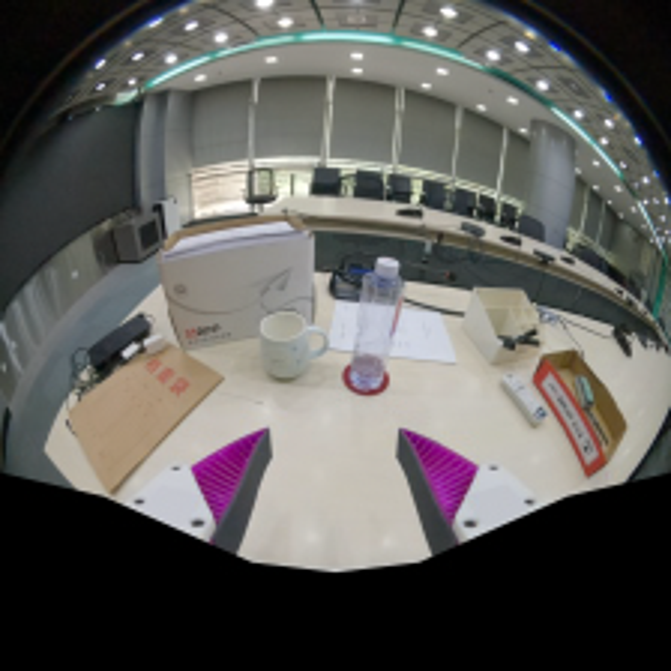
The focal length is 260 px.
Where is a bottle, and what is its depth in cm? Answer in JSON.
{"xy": [381, 298], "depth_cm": 35.4}
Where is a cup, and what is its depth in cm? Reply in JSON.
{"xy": [292, 351], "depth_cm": 43.3}
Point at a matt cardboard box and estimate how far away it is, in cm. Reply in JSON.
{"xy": [220, 280], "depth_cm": 45.2}
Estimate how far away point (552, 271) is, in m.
1.629
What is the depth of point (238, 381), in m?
0.463
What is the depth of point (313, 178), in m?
3.883
